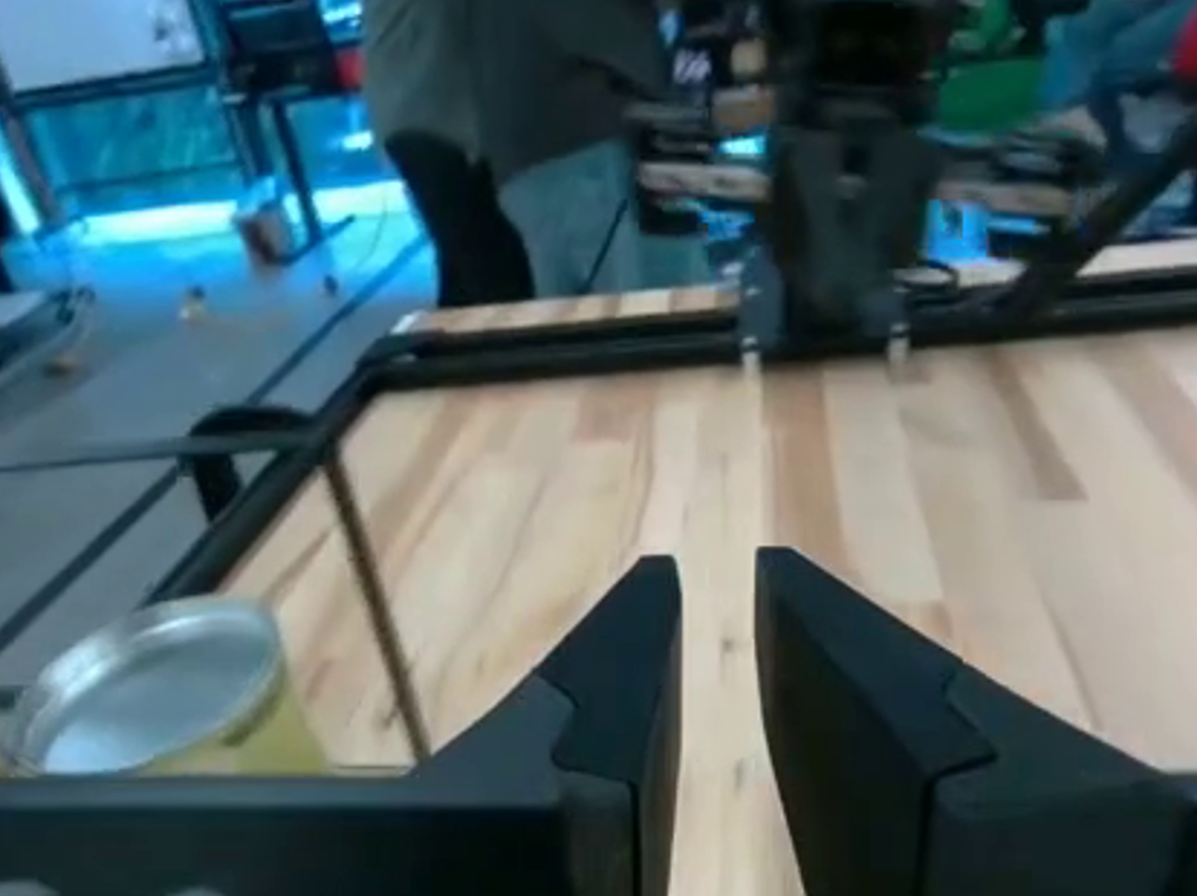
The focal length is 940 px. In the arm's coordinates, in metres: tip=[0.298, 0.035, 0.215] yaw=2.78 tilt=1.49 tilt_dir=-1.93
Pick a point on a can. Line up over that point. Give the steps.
Can: pixel (163, 698)
Spot straight below the gripper: below the picture
Error right in the picture ≈ -0.139 m
Error up in the picture ≈ 0.095 m
Picture right, in the arm's axes = (cos(yaw), sin(yaw)) = (cos(2.78), sin(2.78)) = (-0.935, 0.354)
Picture up, in the arm's axes = (-sin(yaw), cos(yaw)) = (-0.354, -0.935)
Move = error right * picture right + error up * picture up = -0.139 * (-0.935, 0.354) + 0.095 * (-0.354, -0.935) = (0.096, -0.138) m
Goal = tip + move = (0.298, 0.035) + (0.096, -0.138) = (0.394, -0.103) m
Distance to move = sqrt(0.096^2 + (-0.138)^2) = 0.168 m
Lined up already (within 0.02 m)? 0.168 >= 0.02, so no
